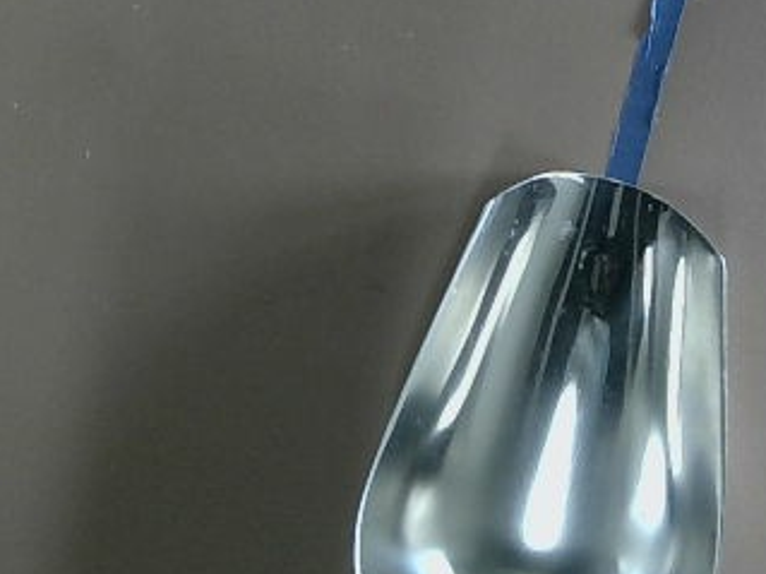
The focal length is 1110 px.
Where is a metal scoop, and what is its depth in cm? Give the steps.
Pixel: (541, 500)
Edges: (381, 442), (720, 447)
Span in the image = √((720 - 381)² + (447 - 442)²) = 339 px
Real span ≈ 9.7 cm
Depth = focal length · real span / span in the image = 1110 · 9.7 / 339 = 31.8 cm
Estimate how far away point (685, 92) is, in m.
0.33
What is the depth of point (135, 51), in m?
0.33
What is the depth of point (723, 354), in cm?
33.6
